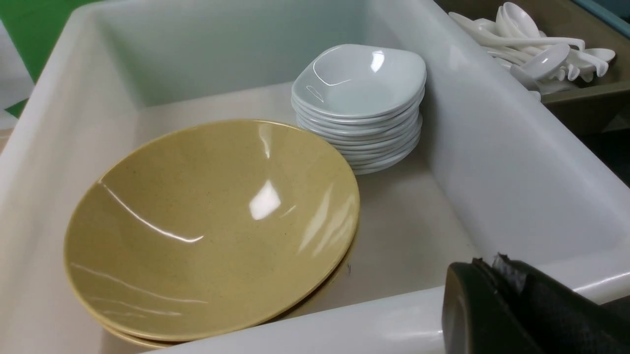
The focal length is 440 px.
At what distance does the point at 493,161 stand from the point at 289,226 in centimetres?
18.5

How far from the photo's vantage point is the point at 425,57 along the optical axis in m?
0.47

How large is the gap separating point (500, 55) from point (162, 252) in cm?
44.3

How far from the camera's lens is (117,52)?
586 mm

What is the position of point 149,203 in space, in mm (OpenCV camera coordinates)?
(-150, 19, 399)

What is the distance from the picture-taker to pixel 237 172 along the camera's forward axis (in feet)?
1.40

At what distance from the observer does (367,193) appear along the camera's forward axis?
18.87 inches

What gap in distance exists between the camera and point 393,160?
45.5 centimetres

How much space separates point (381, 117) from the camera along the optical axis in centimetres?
41.3

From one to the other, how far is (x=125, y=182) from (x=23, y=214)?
0.285ft

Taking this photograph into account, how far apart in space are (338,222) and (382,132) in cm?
12.1

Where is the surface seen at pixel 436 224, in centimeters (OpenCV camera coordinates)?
(11.9, 4.2, 44.2)

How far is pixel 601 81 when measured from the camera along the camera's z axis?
0.51m

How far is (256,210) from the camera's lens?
426 mm

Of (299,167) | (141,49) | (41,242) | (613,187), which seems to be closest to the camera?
(613,187)

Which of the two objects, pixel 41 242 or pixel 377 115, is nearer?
pixel 41 242

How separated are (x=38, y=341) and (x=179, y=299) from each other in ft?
0.33

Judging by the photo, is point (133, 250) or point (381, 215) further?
point (381, 215)

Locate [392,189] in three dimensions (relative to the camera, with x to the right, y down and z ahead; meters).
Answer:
(0.082, 0.007, 0.482)

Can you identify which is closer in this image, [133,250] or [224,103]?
[133,250]

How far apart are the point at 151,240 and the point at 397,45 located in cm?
35.3

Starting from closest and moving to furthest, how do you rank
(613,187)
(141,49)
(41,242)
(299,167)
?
1. (613,187)
2. (41,242)
3. (299,167)
4. (141,49)

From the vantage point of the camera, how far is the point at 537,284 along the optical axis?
100 mm
